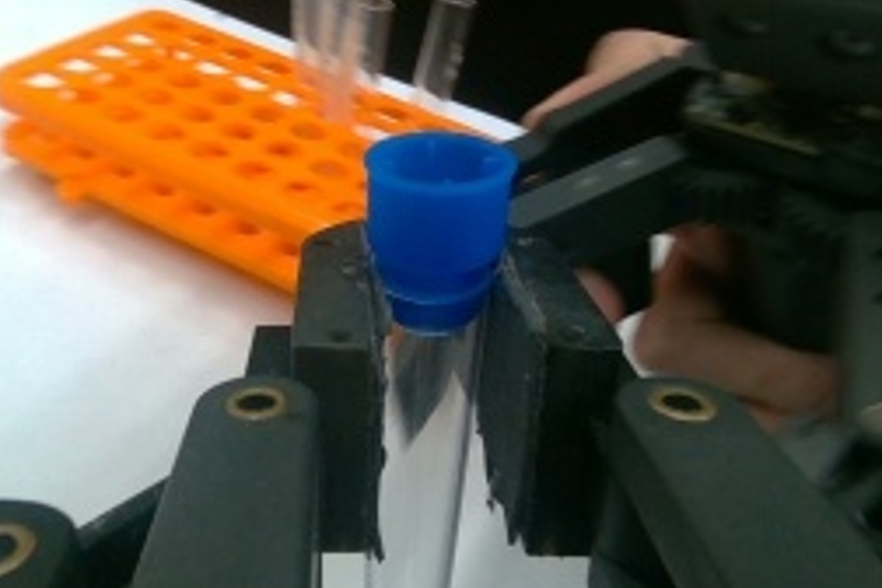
<question>Camera distance of the orange rack?</question>
<answer>about 32.4 centimetres</answer>
<question>i wonder if the blue cap is wider than 3 centimetres</question>
<answer>no</answer>
<question>Can u tell how long the blue cap is</question>
<answer>about 2.6 centimetres</answer>
<question>What's the depth to the blue cap?</question>
<answer>about 9.2 centimetres</answer>
